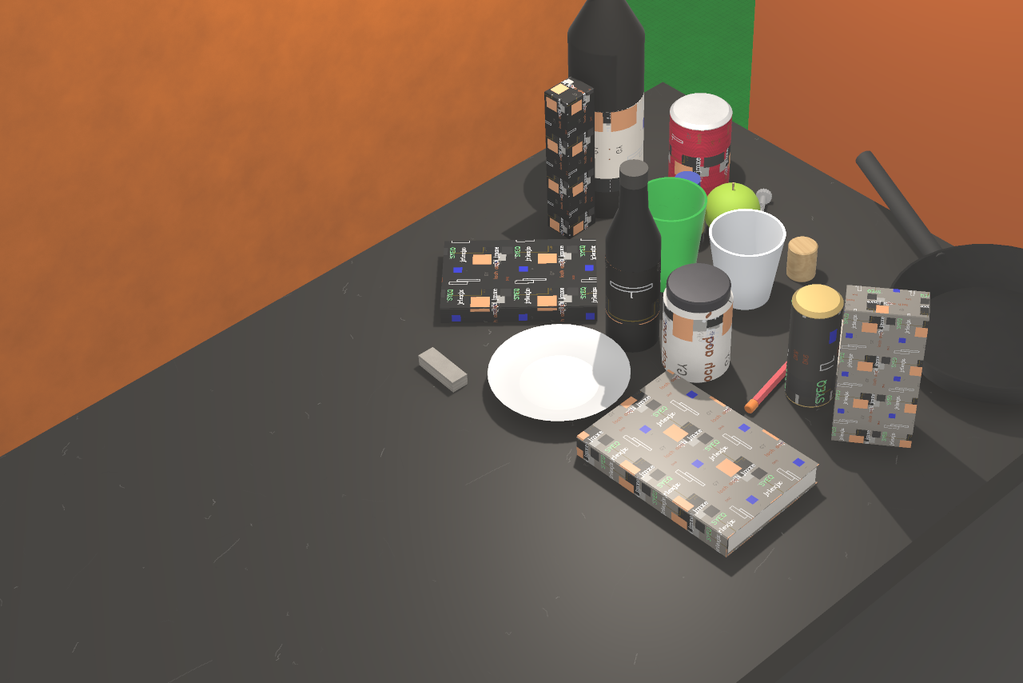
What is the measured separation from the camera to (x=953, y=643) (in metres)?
1.668

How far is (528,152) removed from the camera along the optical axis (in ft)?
8.632

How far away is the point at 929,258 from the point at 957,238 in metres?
0.368

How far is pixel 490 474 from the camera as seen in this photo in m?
1.991

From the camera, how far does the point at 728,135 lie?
227.8 cm

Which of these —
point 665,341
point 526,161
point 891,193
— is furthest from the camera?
point 526,161

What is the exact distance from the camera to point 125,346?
2.288 meters

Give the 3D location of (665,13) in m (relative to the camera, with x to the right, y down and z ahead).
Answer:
(0.330, -0.702, 4.116)

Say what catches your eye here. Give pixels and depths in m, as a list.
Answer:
- cup (747, 253): 2.194 m
- plate (559, 372): 2.098 m

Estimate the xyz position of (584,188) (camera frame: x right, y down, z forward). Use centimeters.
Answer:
(8.6, -17.9, 224.7)

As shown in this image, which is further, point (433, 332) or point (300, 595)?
point (433, 332)

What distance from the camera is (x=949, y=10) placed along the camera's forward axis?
91.70 inches

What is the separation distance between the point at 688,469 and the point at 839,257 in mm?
417

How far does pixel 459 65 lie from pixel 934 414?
78.8cm

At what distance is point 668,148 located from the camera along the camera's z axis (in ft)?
7.888

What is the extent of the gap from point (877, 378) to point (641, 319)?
281 mm

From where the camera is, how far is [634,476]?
1946mm

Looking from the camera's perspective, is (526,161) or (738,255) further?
(526,161)
